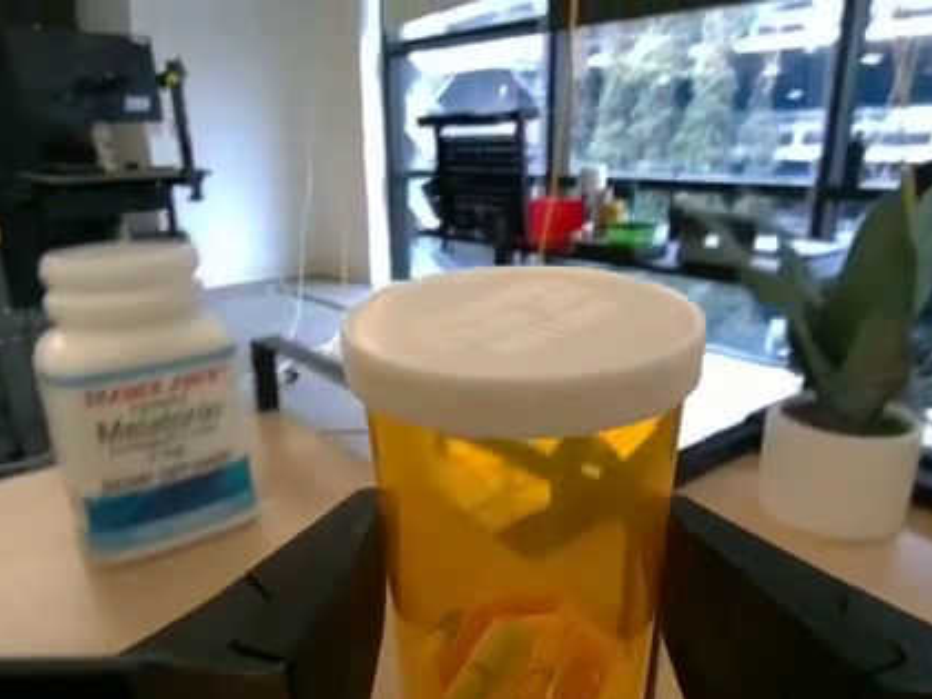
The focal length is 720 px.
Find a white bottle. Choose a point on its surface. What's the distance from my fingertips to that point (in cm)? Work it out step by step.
Where the fingertips would meet: at (530, 529), depth ≈ 11.0 cm
White bottle: at (134, 356), depth ≈ 18.7 cm
Ahead = object depth − fingertip depth = 18.7 − 11.0 = 7.7 cm
Right of the fingertips ≈ -9.6 cm
Down from the fingertips ≈ -3.2 cm
Straight-line distance = √(ahead² + right² + down²) = √(7.7² + (-9.6)² + (-3.2)²) = 12.7 cm
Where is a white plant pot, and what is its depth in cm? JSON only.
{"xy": [835, 478], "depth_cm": 46.9}
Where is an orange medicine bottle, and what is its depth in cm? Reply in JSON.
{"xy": [524, 365], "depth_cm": 8.5}
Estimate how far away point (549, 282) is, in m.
0.107
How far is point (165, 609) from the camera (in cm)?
18.1
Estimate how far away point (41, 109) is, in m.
2.543
